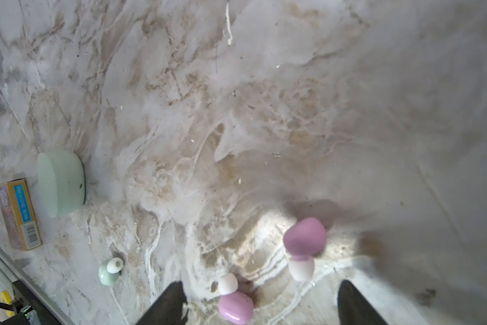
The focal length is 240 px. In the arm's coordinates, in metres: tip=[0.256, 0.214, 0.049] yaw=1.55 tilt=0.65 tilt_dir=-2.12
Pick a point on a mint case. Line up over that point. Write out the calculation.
Mint case: at (62, 183)
Where the gripper would land: (286, 262)
Gap right in the picture ≈ -0.213 m
Gap up in the picture ≈ 0.013 m
Picture right, in the arm's axes = (cos(yaw), sin(yaw)) = (cos(1.55), sin(1.55)) = (0.021, 1.000)
Picture up, in the arm's axes = (-sin(yaw), cos(yaw)) = (-1.000, 0.021)
Move = gap right × picture right + gap up × picture up = -0.213 × (0.021, 1.000) + 0.013 × (-1.000, 0.021) = (-0.017, -0.213) m
New position = tip + move = (0.256, 0.214) + (-0.017, -0.213) = (0.239, 0.001) m
Distance to move = √((-0.017)² + (-0.213)²) = 0.214 m
Lined up before moving (within 0.02 m)? 0.214 ≥ 0.02, so no
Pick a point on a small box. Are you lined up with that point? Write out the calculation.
Small box: at (19, 213)
Where the gripper would land: (286, 262)
Gap right in the picture ≈ -0.381 m
Gap up in the picture ≈ -0.049 m (measured in the arm's xy plane; from this camera angle, the point appears above the landing spot)
Picture right, in the arm's axes = (cos(yaw), sin(yaw)) = (cos(1.55), sin(1.55)) = (0.021, 1.000)
Picture up, in the arm's axes = (-sin(yaw), cos(yaw)) = (-1.000, 0.021)
Move = gap right × picture right + gap up × picture up = -0.381 × (0.021, 1.000) + (-0.049) × (-1.000, 0.021) = (0.041, -0.382) m
New position = tip + move = (0.256, 0.214) + (0.041, -0.382) = (0.297, -0.168) m
Distance to move = √(0.041² + (-0.382)²) = 0.384 m
Lined up (within 0.02 m)? 0.384 ≥ 0.02, so no
